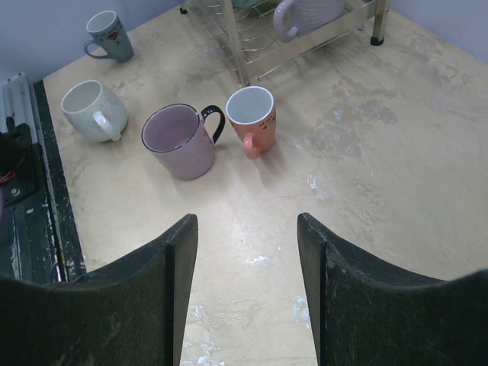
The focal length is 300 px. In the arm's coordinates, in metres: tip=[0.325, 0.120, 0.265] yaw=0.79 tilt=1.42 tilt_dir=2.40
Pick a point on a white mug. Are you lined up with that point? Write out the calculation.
White mug: at (97, 113)
Going straight down, the gripper lands at: (293, 302)
Error right in the image ≈ -0.295 m
Error up in the image ≈ 0.291 m
Image right, in the arm's axes = (cos(yaw), sin(yaw)) = (cos(0.79), sin(0.79)) = (0.704, 0.710)
Image up, in the arm's axes = (-sin(yaw), cos(yaw)) = (-0.710, 0.704)
Move = error right × image right + error up × image up = -0.295 × (0.704, 0.710) + 0.291 × (-0.710, 0.704) = (-0.414, -0.005) m
Target = tip + move = (0.325, 0.120) + (-0.414, -0.005) = (-0.089, 0.115) m
Length of the move = √((-0.414)² + (-0.005)²) = 0.414 m
Lined up (within 0.02 m)? 0.414 ≥ 0.02, so no
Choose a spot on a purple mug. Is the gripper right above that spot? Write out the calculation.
Purple mug: at (175, 135)
Going straight down, the gripper lands at: (293, 302)
Error right in the image ≈ -0.166 m
Error up in the image ≈ 0.253 m
Image right, in the arm's axes = (cos(yaw), sin(yaw)) = (cos(0.79), sin(0.79)) = (0.704, 0.710)
Image up, in the arm's axes = (-sin(yaw), cos(yaw)) = (-0.710, 0.704)
Move = error right × image right + error up × image up = -0.166 × (0.704, 0.710) + 0.253 × (-0.710, 0.704) = (-0.296, 0.060) m
Target = tip + move = (0.325, 0.120) + (-0.296, 0.060) = (0.029, 0.180) m
Length of the move = √((-0.296)² + 0.060²) = 0.302 m
Lined up (within 0.02 m)? 0.302 ≥ 0.02, so no
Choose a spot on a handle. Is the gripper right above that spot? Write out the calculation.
Handle: at (107, 127)
Going straight down, the gripper lands at: (293, 302)
Error right in the image ≈ -0.279 m
Error up in the image ≈ 0.271 m
Image right, in the arm's axes = (cos(yaw), sin(yaw)) = (cos(0.79), sin(0.79)) = (0.704, 0.710)
Image up, in the arm's axes = (-sin(yaw), cos(yaw)) = (-0.710, 0.704)
Move = error right × image right + error up × image up = -0.279 × (0.704, 0.710) + 0.271 × (-0.710, 0.704) = (-0.389, -0.007) m
Target = tip + move = (0.325, 0.120) + (-0.389, -0.007) = (-0.064, 0.113) m
Length of the move = √((-0.389)² + (-0.007)²) = 0.389 m
Lined up (within 0.02 m)? 0.389 ≥ 0.02, so no
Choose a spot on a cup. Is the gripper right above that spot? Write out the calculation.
Cup: at (249, 108)
Going straight down, the gripper lands at: (293, 302)
Error right in the image ≈ -0.039 m
Error up in the image ≈ 0.261 m
Image right, in the arm's axes = (cos(yaw), sin(yaw)) = (cos(0.79), sin(0.79)) = (0.704, 0.710)
Image up, in the arm's axes = (-sin(yaw), cos(yaw)) = (-0.710, 0.704)
Move = error right × image right + error up × image up = -0.039 × (0.704, 0.710) + 0.261 × (-0.710, 0.704) = (-0.213, 0.156) m
Target = tip + move = (0.325, 0.120) + (-0.213, 0.156) = (0.112, 0.276) m
Length of the move = √((-0.213)² + 0.156²) = 0.264 m
Lined up (within 0.02 m)? 0.264 ≥ 0.02, so no
